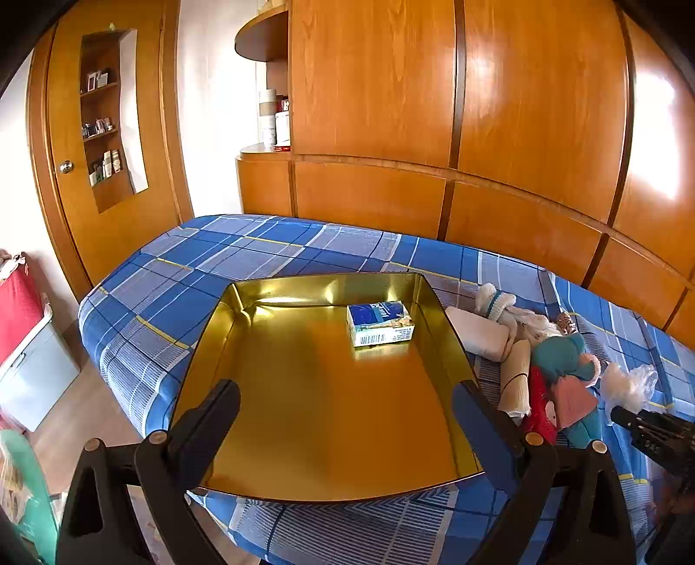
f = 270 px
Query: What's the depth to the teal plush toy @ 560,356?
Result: 21.9 centimetres.
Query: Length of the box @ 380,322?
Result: 7.5 centimetres.
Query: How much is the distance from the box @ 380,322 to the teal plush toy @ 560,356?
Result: 21.8 centimetres.
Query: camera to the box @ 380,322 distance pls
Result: 30.6 centimetres.
